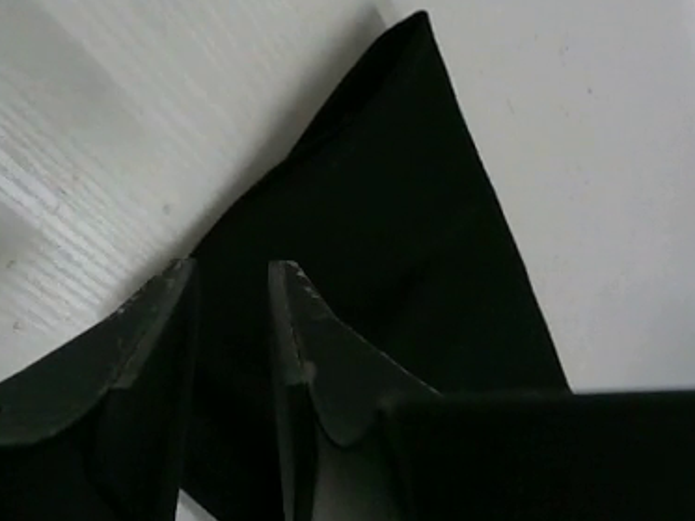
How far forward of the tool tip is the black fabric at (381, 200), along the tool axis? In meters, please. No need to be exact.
Approximately 0.09 meters.
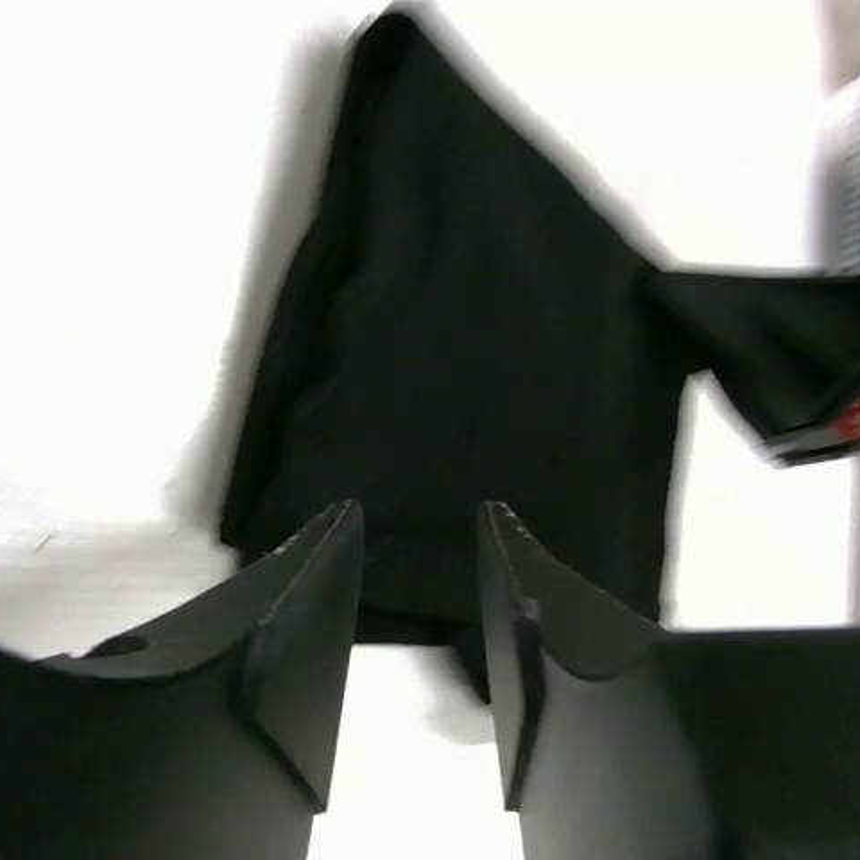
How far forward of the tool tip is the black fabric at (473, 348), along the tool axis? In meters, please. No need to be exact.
Approximately 0.09 meters.
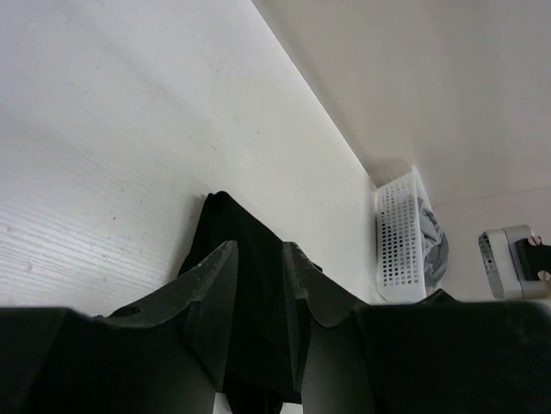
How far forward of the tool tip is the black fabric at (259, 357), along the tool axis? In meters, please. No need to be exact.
Approximately 0.02 meters.
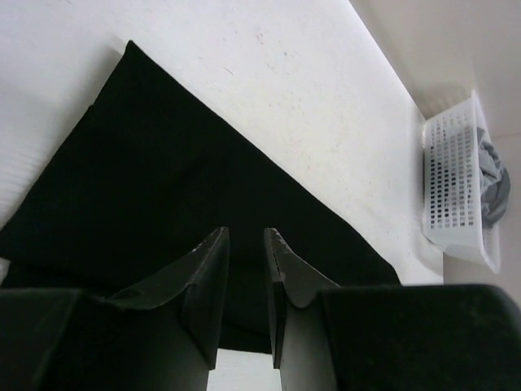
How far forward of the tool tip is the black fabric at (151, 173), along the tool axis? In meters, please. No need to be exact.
Approximately 0.07 meters.
